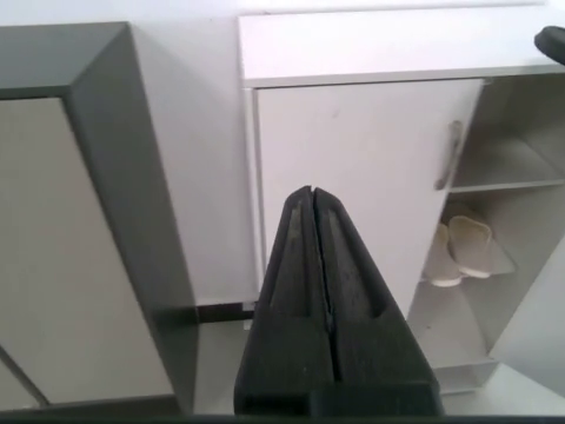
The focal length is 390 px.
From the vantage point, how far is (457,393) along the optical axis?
804 millimetres

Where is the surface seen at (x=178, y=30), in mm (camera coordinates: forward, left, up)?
(546, 147, 257)

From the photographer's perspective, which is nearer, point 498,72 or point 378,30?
point 498,72

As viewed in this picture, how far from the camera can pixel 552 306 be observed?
59.9cm

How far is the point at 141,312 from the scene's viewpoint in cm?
53.5

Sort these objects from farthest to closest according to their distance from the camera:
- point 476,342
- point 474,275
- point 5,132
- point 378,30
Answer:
point 476,342
point 474,275
point 378,30
point 5,132

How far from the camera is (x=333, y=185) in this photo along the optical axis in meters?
0.429

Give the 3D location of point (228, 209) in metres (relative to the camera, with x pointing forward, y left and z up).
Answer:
(0.753, 0.104, 0.005)

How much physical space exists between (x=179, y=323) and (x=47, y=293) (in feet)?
0.916

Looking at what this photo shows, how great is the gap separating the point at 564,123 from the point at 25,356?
85.5 centimetres

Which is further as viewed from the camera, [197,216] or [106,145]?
[197,216]

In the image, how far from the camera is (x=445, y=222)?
2.295 ft

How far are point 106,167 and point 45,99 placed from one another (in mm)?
93

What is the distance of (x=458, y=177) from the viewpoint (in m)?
0.551

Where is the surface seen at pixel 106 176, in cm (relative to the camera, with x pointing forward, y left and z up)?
(41.2, 18.9, 3.8)

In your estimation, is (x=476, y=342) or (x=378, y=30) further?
(x=476, y=342)

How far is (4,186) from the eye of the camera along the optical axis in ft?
1.269

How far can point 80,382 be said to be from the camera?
62.5 centimetres

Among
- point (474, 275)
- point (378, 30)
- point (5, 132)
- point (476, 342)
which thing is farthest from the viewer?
point (476, 342)

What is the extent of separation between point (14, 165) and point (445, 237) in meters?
0.639

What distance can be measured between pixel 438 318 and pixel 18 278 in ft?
2.426

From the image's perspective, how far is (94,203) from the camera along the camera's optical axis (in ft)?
1.353

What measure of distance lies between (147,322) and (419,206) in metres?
0.407
